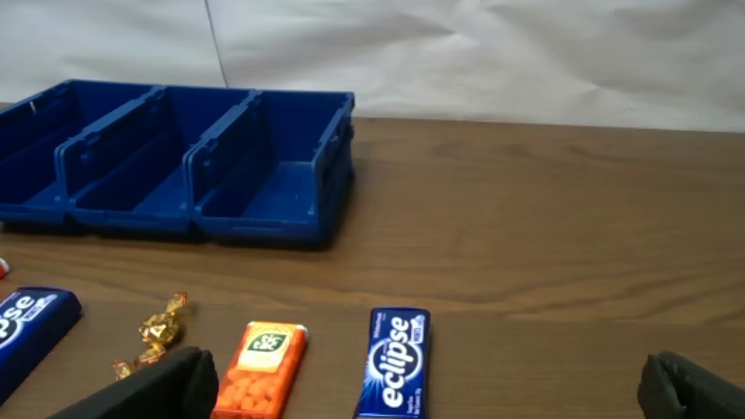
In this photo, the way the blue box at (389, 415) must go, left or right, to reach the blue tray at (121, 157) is left.
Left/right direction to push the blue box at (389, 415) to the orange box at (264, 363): left.
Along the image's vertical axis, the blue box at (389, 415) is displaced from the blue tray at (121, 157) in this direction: down.
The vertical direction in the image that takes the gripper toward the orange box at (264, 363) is down.
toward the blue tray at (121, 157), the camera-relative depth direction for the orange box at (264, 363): farther
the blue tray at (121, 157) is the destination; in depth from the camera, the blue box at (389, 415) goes farther
